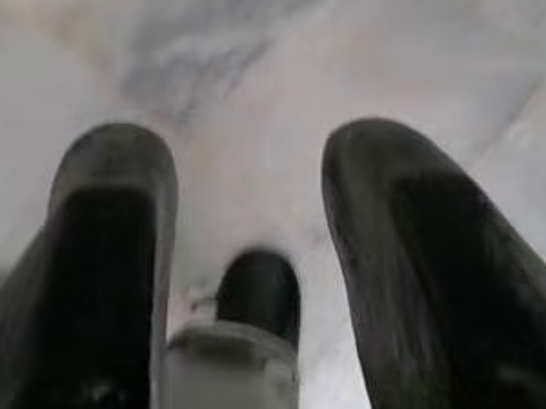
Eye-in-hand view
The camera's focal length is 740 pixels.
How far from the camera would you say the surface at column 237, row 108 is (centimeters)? 63.8 centimeters
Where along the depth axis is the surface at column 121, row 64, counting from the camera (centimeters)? 63.6 centimeters
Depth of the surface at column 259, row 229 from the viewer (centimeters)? 64.1 centimeters
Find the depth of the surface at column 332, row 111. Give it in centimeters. 63.9 centimeters
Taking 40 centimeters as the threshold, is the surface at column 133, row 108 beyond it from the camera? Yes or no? Yes
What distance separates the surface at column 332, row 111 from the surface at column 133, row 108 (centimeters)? 17.3 centimeters
